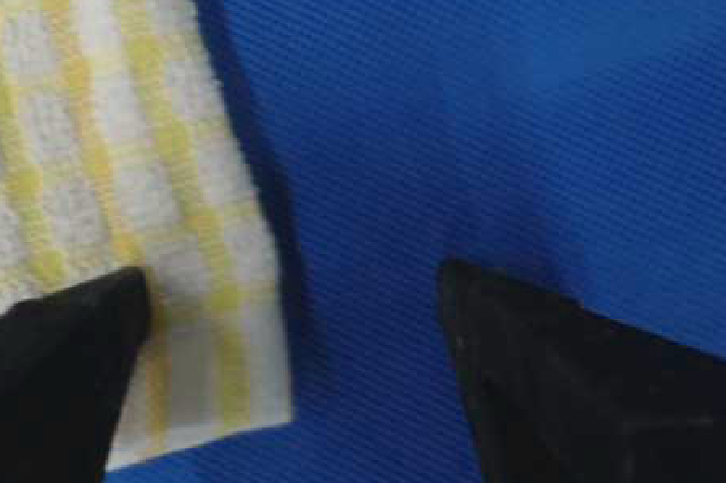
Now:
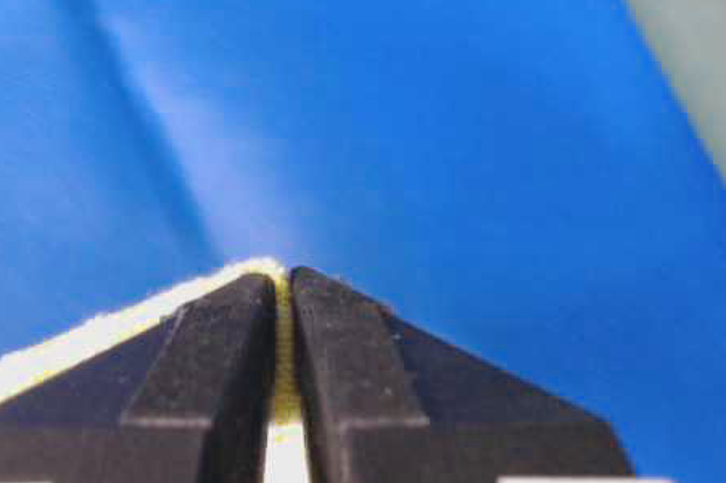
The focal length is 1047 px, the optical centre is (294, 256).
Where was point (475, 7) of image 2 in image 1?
out of view
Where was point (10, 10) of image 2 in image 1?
out of view
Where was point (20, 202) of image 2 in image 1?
out of view
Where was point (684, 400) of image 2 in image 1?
out of view
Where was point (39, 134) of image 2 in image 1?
out of view
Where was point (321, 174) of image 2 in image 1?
out of view
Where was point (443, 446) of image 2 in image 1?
on the gripper
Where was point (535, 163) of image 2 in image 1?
out of view
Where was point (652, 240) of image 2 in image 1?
out of view
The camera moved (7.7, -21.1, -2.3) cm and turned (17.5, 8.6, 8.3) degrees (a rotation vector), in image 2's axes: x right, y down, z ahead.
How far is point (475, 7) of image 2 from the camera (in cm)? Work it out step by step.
Same point in image 1: out of view, so can't triangulate
Depth ≈ 25.8 cm
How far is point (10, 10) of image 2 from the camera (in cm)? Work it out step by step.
Same point in image 1: out of view, so can't triangulate
Depth ≈ 26.0 cm
